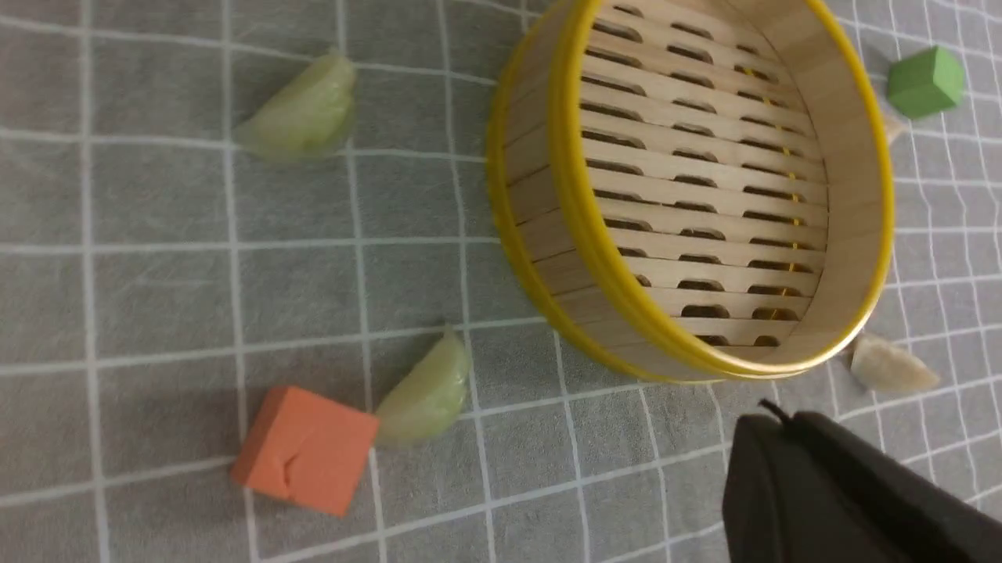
<question>A guess about which side of the orange cube at [304, 454] the green cube at [927, 75] is on turned out incorrect. Which side was guessed, left or right?</question>
<answer>left</answer>
<question>Bucketing x into two bins where bin 0 is the left half, which does the orange cube at [304, 454] fall in, column 0 or column 1?</question>
<answer>column 0</answer>
<question>Suppose the green cube at [927, 75] gets nudged to the left in the picture; would it end up more centred?</question>
<answer>yes</answer>
